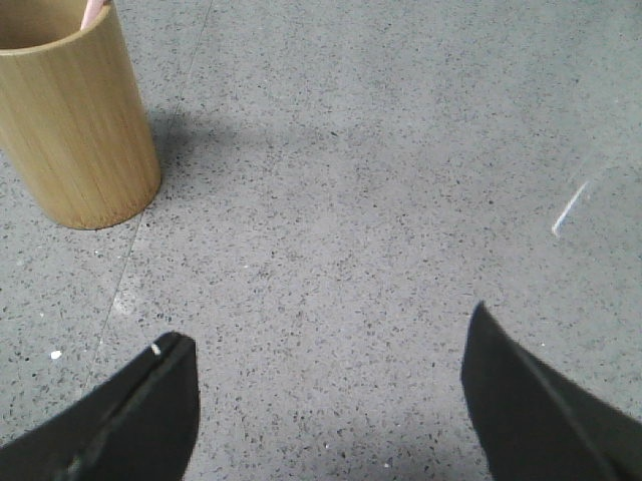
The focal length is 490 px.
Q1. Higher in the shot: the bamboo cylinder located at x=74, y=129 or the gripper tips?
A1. In the shot, the bamboo cylinder located at x=74, y=129 appears higher than the gripper tips.

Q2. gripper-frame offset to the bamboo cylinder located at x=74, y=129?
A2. It's 0.127 metres to the left, 0.029 metres up and 0.155 metres forward.

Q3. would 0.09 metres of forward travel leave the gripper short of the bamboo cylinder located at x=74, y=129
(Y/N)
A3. Y

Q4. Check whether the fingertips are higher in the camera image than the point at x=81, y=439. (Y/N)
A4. Y.

